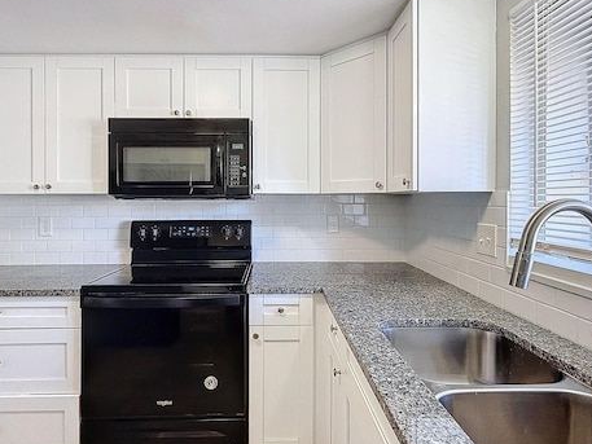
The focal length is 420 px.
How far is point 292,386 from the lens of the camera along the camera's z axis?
199cm

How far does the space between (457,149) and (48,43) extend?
2053 millimetres

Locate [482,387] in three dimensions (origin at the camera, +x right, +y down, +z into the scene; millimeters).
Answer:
(441, 392, 1030)

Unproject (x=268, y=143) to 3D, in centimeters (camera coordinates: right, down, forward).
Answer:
(-15, -44, 234)

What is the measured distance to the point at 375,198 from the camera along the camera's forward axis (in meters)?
2.68

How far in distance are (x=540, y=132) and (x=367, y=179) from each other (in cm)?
89

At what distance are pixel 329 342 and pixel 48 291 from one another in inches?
50.7

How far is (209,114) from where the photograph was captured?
2.30 meters

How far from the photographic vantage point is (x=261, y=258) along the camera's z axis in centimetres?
264

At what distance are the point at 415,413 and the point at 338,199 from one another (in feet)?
6.21

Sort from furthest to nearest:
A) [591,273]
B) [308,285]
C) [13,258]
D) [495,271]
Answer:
[13,258] → [308,285] → [495,271] → [591,273]

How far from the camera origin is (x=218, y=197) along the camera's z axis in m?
2.21

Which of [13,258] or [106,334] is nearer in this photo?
[106,334]

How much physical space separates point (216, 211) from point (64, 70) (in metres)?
1.16

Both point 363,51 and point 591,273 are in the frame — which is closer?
point 591,273

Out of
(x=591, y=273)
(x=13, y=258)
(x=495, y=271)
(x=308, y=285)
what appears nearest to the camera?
(x=591, y=273)

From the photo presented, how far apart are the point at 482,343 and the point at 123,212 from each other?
81.3 inches

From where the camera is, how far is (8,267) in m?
2.47

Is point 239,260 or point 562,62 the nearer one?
point 562,62

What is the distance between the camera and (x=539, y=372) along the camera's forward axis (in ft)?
3.92

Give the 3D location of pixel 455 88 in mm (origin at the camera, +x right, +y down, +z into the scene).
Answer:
(625, -526, 1665)

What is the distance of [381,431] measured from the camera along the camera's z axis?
3.19 ft

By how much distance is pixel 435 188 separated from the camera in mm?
1680
